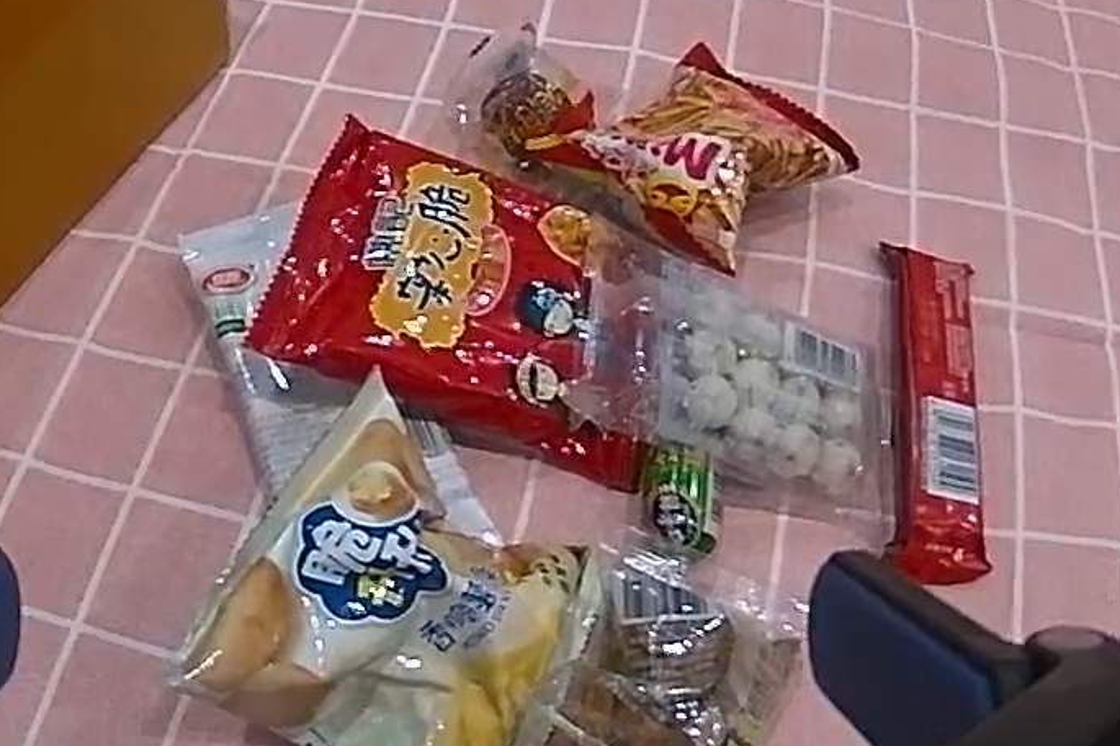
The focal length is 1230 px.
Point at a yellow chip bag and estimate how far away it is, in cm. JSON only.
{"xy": [396, 647], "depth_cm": 29.0}
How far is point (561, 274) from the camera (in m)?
0.38
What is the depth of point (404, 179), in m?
0.38
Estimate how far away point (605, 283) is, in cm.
36.0
